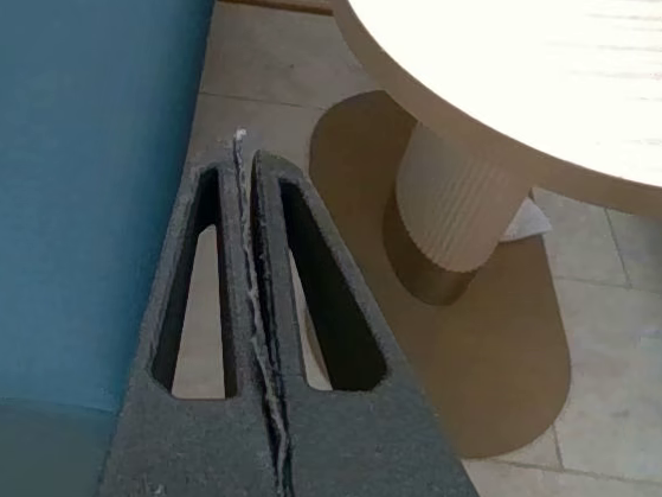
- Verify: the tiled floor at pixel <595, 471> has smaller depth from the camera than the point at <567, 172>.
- no
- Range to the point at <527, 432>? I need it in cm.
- 113.5 centimeters
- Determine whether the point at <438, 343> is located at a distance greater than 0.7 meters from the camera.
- yes
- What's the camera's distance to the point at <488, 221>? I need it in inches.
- 42.3 inches
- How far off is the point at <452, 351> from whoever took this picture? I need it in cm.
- 118.4 centimeters
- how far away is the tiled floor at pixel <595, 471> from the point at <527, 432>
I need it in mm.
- 104 millimeters
